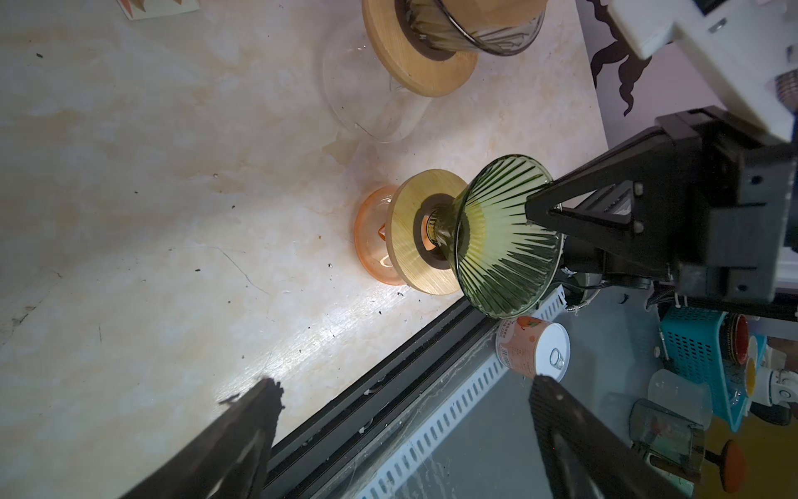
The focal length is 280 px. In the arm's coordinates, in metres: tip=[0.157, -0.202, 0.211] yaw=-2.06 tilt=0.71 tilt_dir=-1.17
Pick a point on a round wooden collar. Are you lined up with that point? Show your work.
Round wooden collar: pixel (430, 71)
Spot straight below the gripper: (300, 306)
Offset right in the image ≈ 0.068 m
Offset up in the image ≈ 0.173 m
Image right, in the arm's axes = (cos(yaw), sin(yaw)) = (cos(-2.06), sin(-2.06)) = (-0.470, -0.883)
Image up, in the arm's axes = (-sin(yaw), cos(yaw)) = (0.883, -0.470)
Move = offset right × image right + offset up × image up = 0.068 × (-0.470, -0.883) + 0.173 × (0.883, -0.470) = (0.121, -0.141) m
Goal = tip + move = (0.157, -0.202) + (0.121, -0.141) = (0.278, -0.343) m
Distance to move = √(0.121² + (-0.141)²) = 0.186 m
Lined up (within 0.02 m)? 0.186 ≥ 0.02, so no
